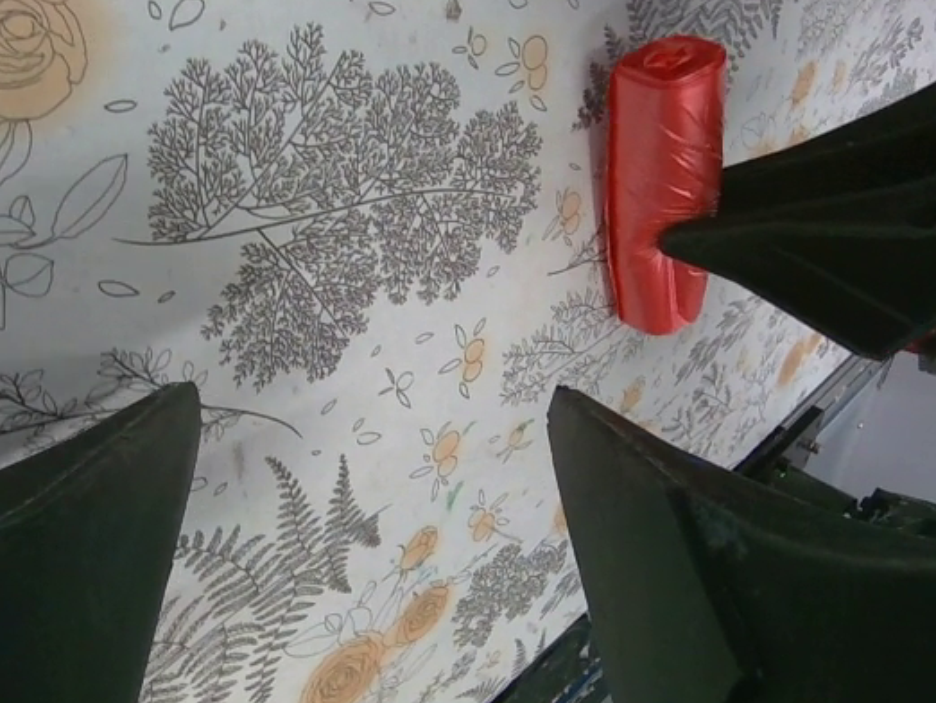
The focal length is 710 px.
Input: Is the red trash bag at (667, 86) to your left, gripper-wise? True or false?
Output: False
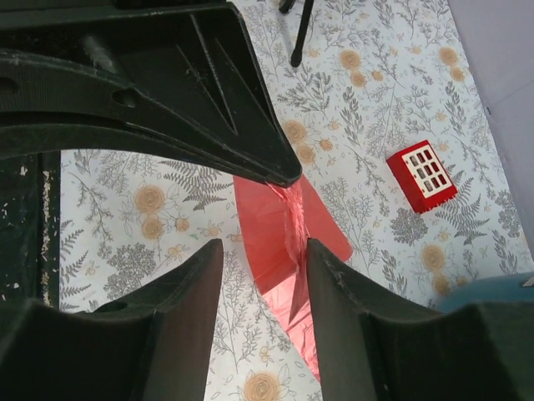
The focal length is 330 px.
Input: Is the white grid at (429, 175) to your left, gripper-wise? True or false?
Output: False
